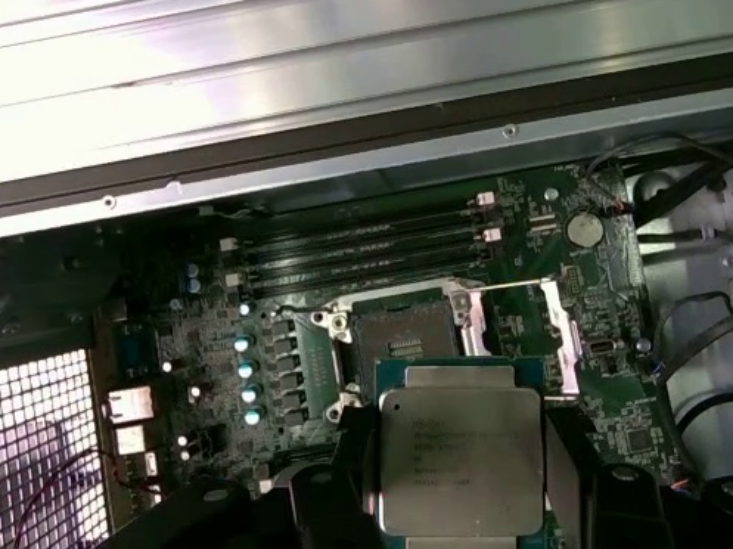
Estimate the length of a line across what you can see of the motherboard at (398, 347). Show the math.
Actual span ≈ 29.9 cm
Edges: (122, 380), (646, 319)
Span in the image = √((646 − 122)² + (380 − 319)²) = 528 px
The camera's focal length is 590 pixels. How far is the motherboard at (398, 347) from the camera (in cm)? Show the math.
Depth = focal length × actual span / span in the image = 590 × 29.9 / 528 = 33.4 cm
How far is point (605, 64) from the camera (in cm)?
36.7
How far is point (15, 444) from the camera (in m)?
0.246
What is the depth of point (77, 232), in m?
0.261
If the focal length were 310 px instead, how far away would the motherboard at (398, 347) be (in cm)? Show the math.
Depth = focal length × actual span / span in the image = 310 × 29.9 / 528 = 17.6 cm
